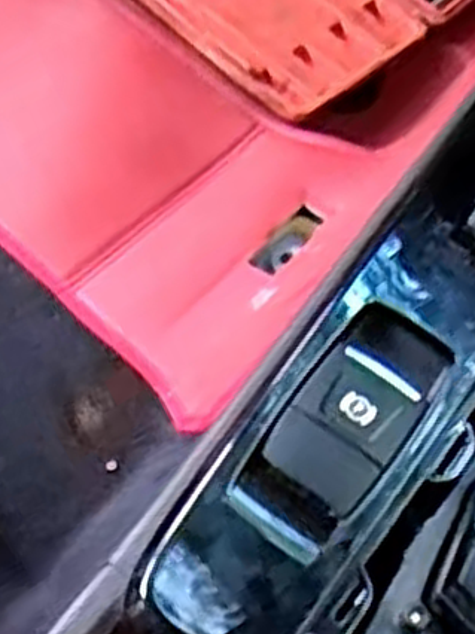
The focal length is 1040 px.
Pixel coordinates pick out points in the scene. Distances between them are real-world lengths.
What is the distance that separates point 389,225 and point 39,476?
0.313 meters

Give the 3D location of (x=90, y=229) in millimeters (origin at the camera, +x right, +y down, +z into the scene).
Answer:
(-88, -52, 621)

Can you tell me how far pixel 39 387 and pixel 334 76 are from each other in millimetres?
285

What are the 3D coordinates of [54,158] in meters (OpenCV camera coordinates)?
(-0.116, -0.100, 0.657)

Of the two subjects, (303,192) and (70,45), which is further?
(70,45)

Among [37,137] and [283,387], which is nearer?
[283,387]

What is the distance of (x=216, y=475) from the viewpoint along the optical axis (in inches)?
12.87

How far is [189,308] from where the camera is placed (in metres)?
0.591

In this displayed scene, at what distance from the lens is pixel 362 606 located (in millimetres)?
318

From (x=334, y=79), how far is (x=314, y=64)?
0.017 meters

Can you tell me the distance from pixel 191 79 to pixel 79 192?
0.108 meters

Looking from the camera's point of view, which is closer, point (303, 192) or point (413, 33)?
point (303, 192)

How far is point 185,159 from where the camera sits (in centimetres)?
65.0

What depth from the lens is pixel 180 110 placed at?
672 mm

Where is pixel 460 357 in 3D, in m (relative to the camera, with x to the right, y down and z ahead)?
(0.075, 0.014, 0.359)

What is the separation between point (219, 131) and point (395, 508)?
1.220 feet

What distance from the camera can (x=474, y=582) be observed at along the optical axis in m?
0.317

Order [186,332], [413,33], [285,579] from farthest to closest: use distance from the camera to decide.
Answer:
[413,33]
[186,332]
[285,579]

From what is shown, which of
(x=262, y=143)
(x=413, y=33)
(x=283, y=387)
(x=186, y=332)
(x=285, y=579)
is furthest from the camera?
(x=413, y=33)

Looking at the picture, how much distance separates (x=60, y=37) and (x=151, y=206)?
15.3 centimetres

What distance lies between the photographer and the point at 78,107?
677mm

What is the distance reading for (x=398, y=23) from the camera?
741 millimetres

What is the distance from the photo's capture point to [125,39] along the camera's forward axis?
2.288 feet
